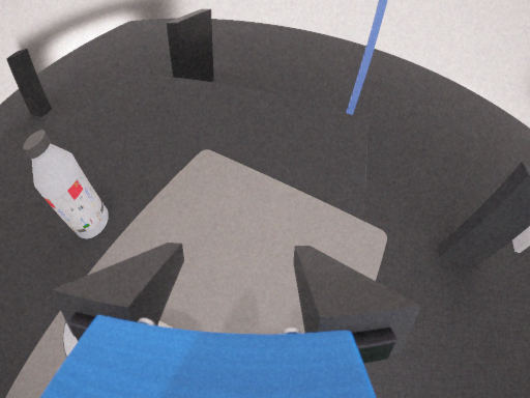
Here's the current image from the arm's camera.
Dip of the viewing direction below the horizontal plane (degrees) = 53 degrees
